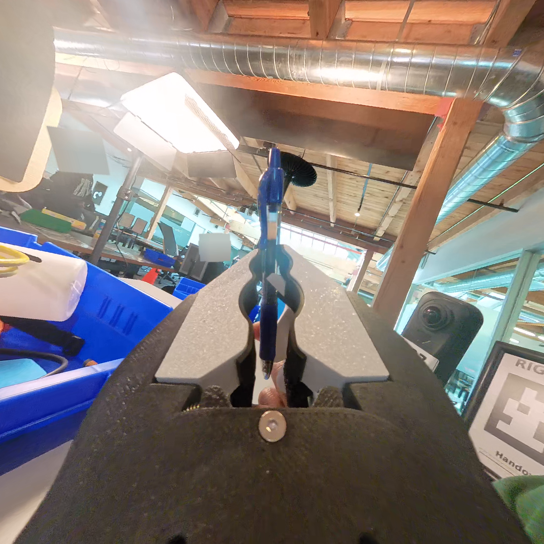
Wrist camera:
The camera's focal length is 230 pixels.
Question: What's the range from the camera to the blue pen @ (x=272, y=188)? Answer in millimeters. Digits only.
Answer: 121

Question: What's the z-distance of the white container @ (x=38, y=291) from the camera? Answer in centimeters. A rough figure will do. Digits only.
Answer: 23

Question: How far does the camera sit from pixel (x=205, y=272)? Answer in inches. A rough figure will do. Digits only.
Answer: 93

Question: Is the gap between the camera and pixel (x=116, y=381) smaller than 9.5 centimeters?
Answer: Yes

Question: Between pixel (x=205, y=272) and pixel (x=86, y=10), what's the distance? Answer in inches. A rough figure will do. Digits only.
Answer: 144

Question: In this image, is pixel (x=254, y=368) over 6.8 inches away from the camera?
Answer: No

